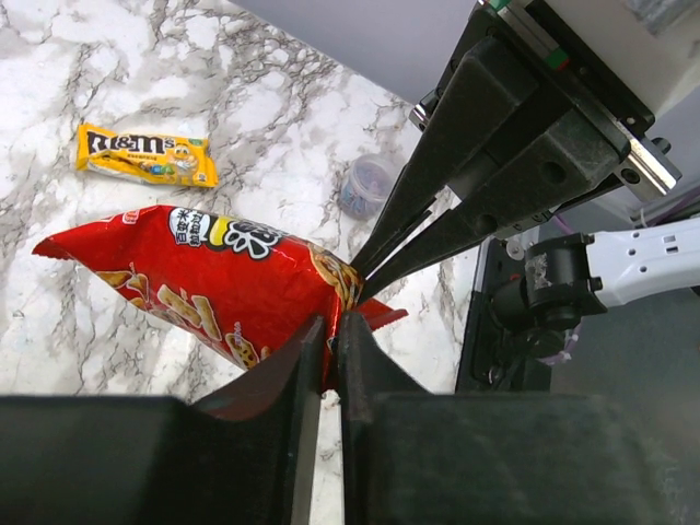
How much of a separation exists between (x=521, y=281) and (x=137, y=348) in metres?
0.402

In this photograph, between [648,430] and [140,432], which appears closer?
[140,432]

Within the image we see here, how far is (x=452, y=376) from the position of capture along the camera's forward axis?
48.5 cm

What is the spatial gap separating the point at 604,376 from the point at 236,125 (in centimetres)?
56.7

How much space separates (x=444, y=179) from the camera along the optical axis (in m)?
0.153

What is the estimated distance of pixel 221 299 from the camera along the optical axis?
155 millimetres

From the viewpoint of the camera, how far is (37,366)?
0.344m

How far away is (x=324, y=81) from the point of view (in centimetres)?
57.3

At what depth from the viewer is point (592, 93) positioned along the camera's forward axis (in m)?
0.123

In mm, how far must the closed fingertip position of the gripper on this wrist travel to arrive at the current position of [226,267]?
42

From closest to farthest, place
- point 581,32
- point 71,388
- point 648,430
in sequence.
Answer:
point 581,32 < point 71,388 < point 648,430

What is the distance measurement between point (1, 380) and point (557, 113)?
0.417 m

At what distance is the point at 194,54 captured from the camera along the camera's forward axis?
51.0 centimetres

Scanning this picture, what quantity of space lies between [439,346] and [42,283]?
0.396 meters

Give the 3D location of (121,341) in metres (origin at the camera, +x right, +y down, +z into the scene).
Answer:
(-0.204, 0.064, 0.373)

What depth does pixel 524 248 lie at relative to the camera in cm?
59.6

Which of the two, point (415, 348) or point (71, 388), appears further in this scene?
point (415, 348)

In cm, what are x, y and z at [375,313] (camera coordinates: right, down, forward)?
(1.1, 2.2, 21.1)

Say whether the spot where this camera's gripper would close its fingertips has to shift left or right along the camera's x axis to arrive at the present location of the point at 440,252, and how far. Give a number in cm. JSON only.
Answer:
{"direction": "right", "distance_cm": 4.1}

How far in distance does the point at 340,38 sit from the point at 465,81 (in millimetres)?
542

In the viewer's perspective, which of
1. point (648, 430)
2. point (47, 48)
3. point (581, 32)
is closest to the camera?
point (581, 32)

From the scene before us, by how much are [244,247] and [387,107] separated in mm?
507

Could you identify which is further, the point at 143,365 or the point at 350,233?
the point at 350,233

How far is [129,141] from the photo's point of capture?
41.7 centimetres

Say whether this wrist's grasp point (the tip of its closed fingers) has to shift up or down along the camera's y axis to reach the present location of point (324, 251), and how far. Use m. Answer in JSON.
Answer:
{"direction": "up", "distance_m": 0.025}

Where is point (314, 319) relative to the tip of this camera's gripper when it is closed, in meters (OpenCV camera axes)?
(-0.005, -0.003, -0.017)

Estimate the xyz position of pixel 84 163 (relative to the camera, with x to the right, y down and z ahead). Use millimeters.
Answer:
(-252, -98, 398)
